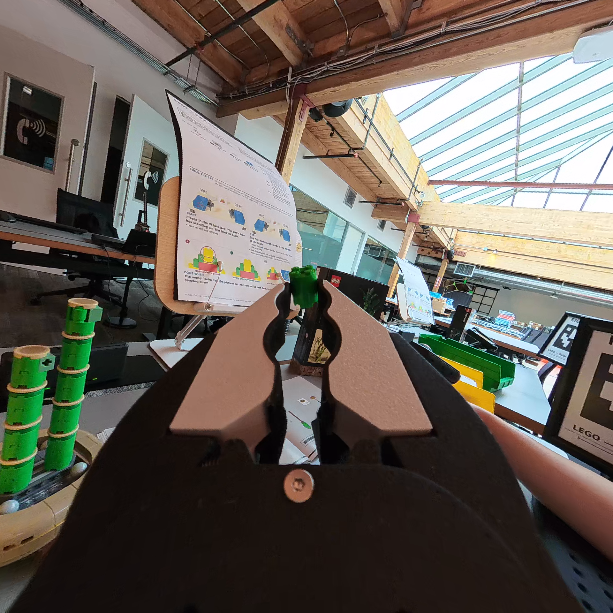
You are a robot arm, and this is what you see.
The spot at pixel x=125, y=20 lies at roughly 3.08 metres from the camera.
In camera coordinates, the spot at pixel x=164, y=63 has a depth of 3.51 metres.
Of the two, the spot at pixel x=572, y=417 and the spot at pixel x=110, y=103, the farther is the spot at pixel x=110, y=103.
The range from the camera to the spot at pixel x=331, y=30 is 2.80 metres.
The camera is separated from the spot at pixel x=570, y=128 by 4.14 metres.
